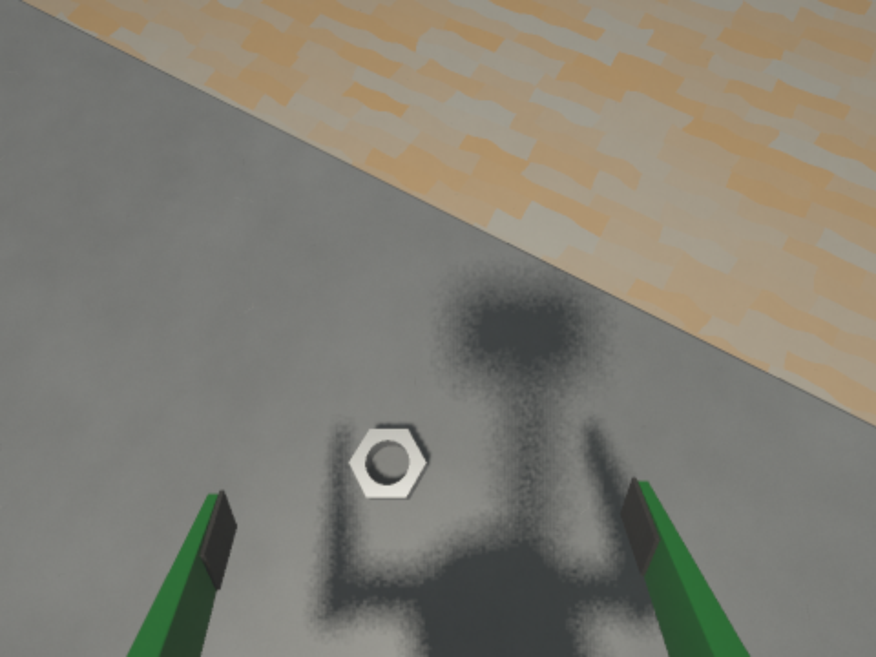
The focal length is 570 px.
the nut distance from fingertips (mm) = 88
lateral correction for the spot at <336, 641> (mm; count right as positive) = -34
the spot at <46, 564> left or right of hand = left
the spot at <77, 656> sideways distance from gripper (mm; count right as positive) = -131
